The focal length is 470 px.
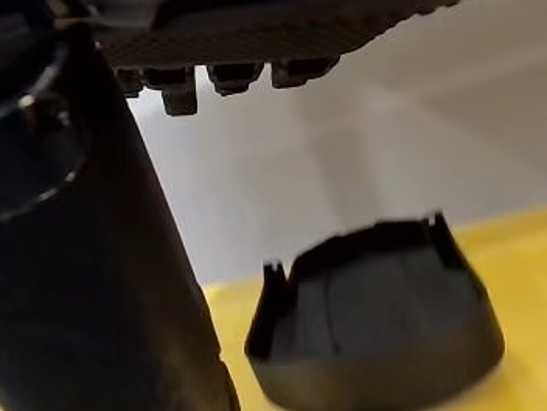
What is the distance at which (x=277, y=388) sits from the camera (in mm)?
270

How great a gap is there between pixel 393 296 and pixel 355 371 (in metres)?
0.056

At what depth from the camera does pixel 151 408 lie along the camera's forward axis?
6.7 cm

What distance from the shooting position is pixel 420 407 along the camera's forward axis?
25.0 cm

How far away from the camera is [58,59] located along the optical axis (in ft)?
0.165

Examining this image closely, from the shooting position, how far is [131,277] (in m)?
0.060

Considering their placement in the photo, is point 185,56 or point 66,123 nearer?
point 66,123

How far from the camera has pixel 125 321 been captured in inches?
2.37

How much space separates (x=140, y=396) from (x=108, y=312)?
15 millimetres

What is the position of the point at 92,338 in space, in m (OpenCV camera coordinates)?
(-0.023, 0.017, 0.059)

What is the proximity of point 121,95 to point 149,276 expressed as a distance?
0.081 ft

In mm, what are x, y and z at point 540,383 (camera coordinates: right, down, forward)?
(121, 82, 250)

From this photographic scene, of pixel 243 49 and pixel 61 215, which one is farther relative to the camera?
pixel 243 49

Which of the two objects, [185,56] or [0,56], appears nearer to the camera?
[0,56]

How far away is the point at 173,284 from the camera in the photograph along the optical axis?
67mm

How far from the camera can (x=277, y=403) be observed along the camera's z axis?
27.8 cm

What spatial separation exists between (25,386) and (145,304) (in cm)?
2.0

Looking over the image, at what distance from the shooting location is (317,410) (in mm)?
262

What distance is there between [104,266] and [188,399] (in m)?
0.027

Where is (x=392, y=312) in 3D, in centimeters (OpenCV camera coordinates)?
(6.2, 5.6, 27.2)
